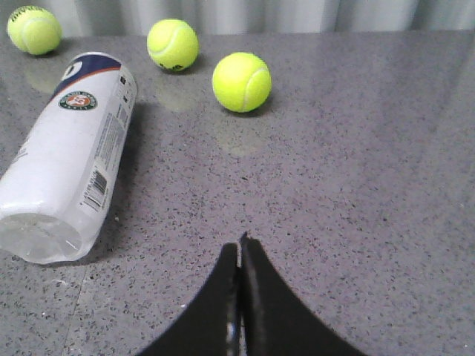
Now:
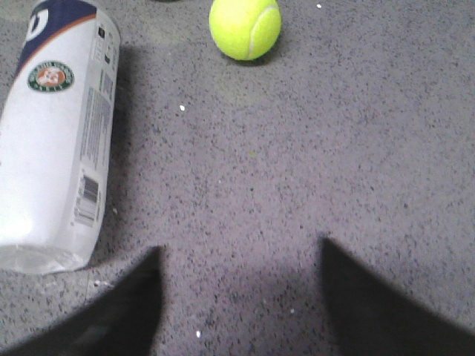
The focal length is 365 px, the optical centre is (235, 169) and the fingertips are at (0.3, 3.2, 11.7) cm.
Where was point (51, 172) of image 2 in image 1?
[69, 161]
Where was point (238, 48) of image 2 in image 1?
[235, 99]
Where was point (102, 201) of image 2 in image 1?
[108, 196]
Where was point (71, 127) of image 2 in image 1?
[90, 135]
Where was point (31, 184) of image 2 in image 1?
[51, 167]
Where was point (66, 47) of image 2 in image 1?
[93, 83]
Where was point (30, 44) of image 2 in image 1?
[65, 82]
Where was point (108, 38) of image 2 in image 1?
[128, 85]
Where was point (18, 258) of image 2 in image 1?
[24, 239]
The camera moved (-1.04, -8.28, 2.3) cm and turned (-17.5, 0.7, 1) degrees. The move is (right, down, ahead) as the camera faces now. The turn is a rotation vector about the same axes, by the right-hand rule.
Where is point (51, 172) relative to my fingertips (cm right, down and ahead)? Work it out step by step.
In image 1: (69, 161)
Lens distortion: small
Without the rotation = (69, 161) rotated by (17.5, -0.7, -1) degrees = (53, 48)
Disparity in y = 48 - 172 = -124 px
Pixels from centre = 48 - 169 = -121 px
Depth = (focal length × move down - pixels from centre × move ahead) / disparity = (365 × (-8.28) - (-121) × 2.3) / (-124) = (-3022.2 - (-278.3)) / (-124) = -2743.9 / (-124) = 22.1 cm
Right of the camera = (x - centre x) × depth / focal length = (51 - 235) × 22.1 / 365 = -11.1 cm
Down from the camera = (y - centre y) × depth / focal length = (172 - 169) × 22.1 / 365 = 0.2 cm
From the fingertips = (right, down, depth) - fingertips = (-11.1, 0.2, 22.1) - (0.3, 3.2, 11.7) = (-11.4, -3.0, 10.4) cm
Would the fingertips close on that exact spot? no
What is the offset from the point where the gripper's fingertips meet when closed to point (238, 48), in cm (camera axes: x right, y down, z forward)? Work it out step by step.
In image 1: (235, 99)
Lens distortion: small
Without the rotation = (235, 99) rotated by (17.5, -0.7, -1) degrees = (228, -28)
Disparity in y = -28 - 48 = -76 px
Pixels from centre = -28 - 169 = -197 px
Depth = (focal length × move down - pixels from centre × move ahead) / disparity = (365 × (-8.28) - (-197) × 2.3) / (-76) = (-3022.2 - (-453.1)) / (-76) = -2569.1 / (-76) = 33.8 cm
Right of the camera = (x - centre x) × depth / focal length = (238 - 235) × 33.8 / 365 = 0.3 cm
Down from the camera = (y - centre y) × depth / focal length = (48 - 169) × 33.8 / 365 = -11.2 cm
From the fingertips = (right, down, depth) - fingertips = (0.3, -11.2, 33.8) - (0.3, 3.2, 11.7) = (0.0, -14.4, 22.1) cm
Would the fingertips close on that exact spot? no
